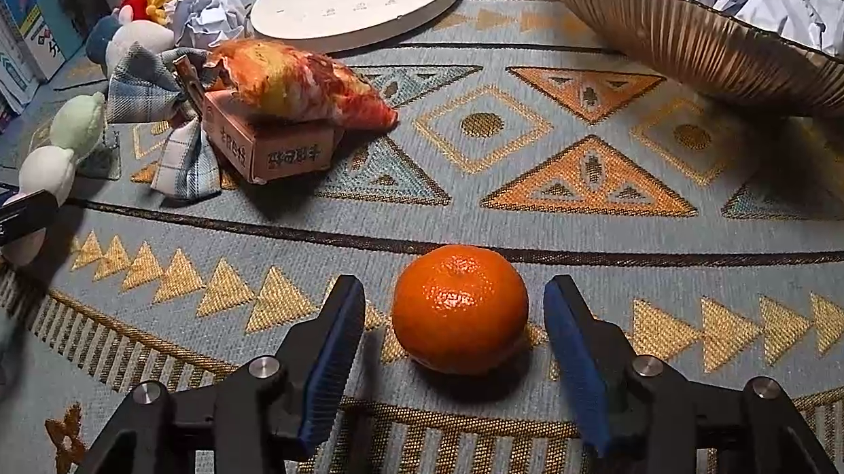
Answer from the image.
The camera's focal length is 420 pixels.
Q1. With the gripper opened to 20 mm, will the mandarin fit between the fingers? True or false?
A1. false

Q2. Now find how far the snack bag @ (304, 90) is from the small box @ (273, 151). Use millimetres. Tell me briefly.
A2. roughly 27 mm

Q3. How far does the camera sit from the snack bag? Use millimetres. Answer in a sentence.
A3. That's 152 mm.

Q4. farther from camera: the small box or the mandarin? Answer in a sentence.
A4. It would be the small box.

